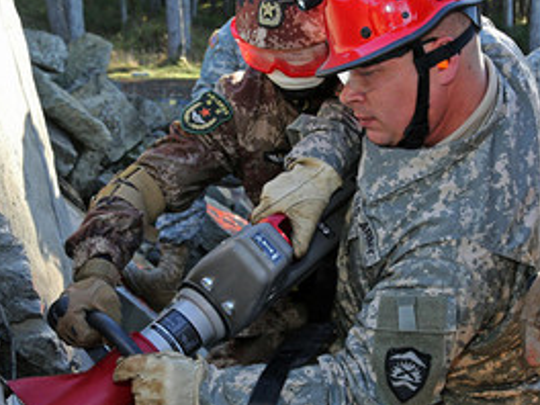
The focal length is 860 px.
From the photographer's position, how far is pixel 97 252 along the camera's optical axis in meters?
3.22

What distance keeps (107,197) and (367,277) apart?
126 cm

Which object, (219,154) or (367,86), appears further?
(219,154)

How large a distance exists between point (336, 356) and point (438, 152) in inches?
26.1

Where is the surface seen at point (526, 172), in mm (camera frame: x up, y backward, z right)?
(88, -2531, 764)

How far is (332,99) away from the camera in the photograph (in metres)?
3.36

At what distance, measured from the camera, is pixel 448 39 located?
2455 millimetres

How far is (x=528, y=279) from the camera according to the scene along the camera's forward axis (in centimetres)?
252

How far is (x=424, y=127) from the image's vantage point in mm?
2496

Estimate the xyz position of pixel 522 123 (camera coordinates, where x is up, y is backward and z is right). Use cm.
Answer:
(24, -262, 78)

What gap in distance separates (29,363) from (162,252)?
2416 millimetres

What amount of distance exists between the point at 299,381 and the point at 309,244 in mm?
524

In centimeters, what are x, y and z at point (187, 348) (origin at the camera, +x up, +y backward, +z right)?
(-43, -257, -24)

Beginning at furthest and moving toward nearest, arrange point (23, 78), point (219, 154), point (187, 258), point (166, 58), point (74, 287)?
1. point (166, 58)
2. point (187, 258)
3. point (23, 78)
4. point (219, 154)
5. point (74, 287)

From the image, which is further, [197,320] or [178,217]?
[178,217]

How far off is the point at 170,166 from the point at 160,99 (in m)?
8.83

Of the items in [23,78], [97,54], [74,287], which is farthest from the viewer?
[97,54]

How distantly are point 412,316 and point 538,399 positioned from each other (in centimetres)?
76

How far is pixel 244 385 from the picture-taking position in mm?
2373

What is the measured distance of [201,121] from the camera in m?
3.64

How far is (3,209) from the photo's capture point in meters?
3.27

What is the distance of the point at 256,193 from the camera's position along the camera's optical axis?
3854mm

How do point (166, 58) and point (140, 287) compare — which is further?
point (166, 58)
